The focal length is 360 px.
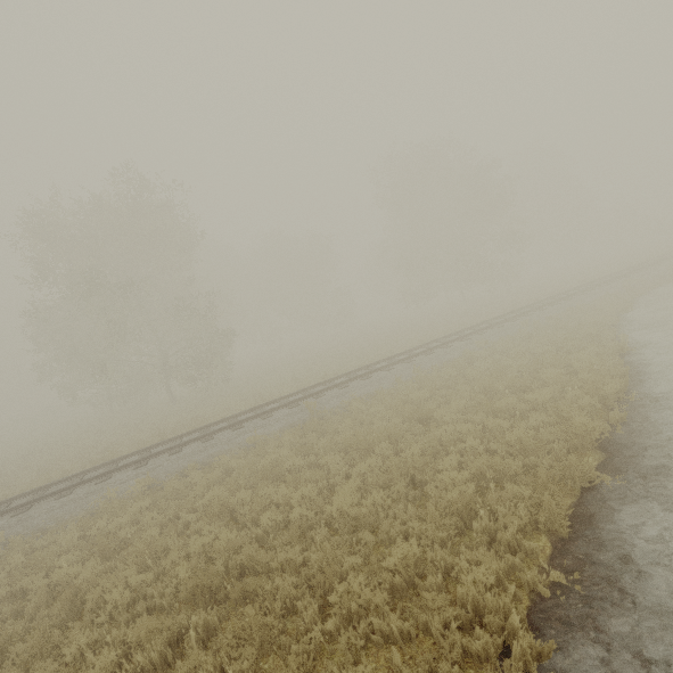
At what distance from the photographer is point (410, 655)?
4.44 m

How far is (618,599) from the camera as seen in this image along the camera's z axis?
14.8 ft

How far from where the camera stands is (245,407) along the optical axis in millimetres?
19569

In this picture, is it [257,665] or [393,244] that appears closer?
[257,665]

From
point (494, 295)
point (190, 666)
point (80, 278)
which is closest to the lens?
point (190, 666)

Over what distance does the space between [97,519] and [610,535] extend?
11567 millimetres

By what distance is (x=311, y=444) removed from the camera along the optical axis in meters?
11.7

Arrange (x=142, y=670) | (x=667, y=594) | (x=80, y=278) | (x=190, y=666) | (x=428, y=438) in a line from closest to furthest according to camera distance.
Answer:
(x=667, y=594)
(x=190, y=666)
(x=142, y=670)
(x=428, y=438)
(x=80, y=278)

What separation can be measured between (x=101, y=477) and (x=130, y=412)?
68.3 feet

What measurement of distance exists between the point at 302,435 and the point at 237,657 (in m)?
7.98

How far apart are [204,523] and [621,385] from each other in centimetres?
1102

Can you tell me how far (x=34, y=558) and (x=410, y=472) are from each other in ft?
32.1

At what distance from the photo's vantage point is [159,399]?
34.3 metres

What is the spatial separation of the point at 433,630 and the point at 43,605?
25.6 feet

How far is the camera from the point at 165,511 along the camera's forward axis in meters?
9.54

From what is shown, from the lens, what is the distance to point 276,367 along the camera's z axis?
32.4m

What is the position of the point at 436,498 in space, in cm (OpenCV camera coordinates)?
(190, 309, 697)

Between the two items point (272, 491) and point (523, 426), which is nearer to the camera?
point (523, 426)

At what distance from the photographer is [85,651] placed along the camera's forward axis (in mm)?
5545

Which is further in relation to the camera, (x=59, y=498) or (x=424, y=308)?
(x=424, y=308)

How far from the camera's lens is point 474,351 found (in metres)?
17.4

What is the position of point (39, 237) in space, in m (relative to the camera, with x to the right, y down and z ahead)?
(-19.40, -6.44, 23.33)
